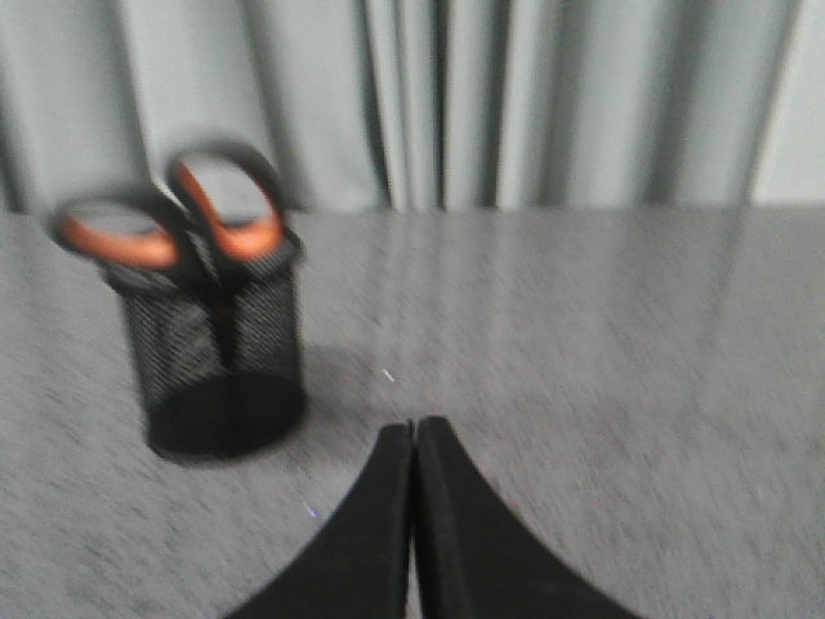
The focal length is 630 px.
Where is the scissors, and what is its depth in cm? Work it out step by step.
Location: (199, 252)
Edge pixels: (110, 264), (278, 187)
Size in pixels = √((278 - 110)² + (264 - 187)²) = 185 px
Actual size ≈ 7.7 cm
Distance = focal length × actual size / size in pixels = 630 × 7.7 / 185 = 26.2 cm
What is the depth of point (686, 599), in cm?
23.0
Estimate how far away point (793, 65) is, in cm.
62.9
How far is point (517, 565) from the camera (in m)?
0.069
